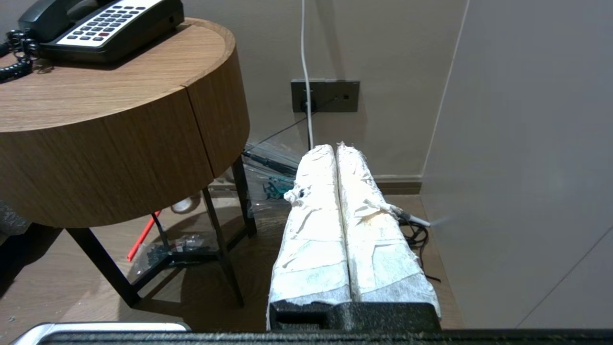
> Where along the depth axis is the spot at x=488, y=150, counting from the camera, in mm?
The spot at x=488, y=150 sits about 602 millimetres away.
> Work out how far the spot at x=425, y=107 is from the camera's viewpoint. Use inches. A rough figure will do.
Its depth is about 33 inches.
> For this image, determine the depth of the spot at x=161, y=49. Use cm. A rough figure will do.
Roughly 44 centimetres.
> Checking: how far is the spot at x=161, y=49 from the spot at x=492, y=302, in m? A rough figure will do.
Somewhere around 0.74 metres.
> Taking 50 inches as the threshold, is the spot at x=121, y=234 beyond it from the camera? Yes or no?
No.
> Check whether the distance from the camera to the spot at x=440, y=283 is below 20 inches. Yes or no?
No.
